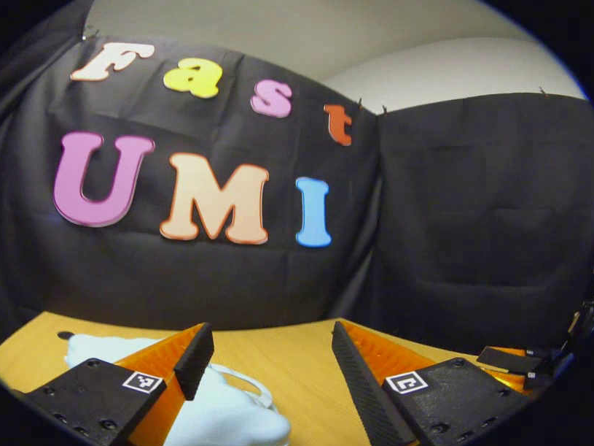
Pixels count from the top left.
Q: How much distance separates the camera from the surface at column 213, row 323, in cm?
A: The depth is 64.9 cm.
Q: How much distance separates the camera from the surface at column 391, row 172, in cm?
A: The depth is 109.3 cm.
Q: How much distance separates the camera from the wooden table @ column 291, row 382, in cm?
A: The depth is 37.2 cm.
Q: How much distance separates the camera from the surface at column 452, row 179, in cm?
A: The depth is 92.2 cm.
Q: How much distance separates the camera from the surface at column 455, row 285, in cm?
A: The depth is 79.2 cm.
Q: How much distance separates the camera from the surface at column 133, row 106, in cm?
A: The depth is 52.2 cm.
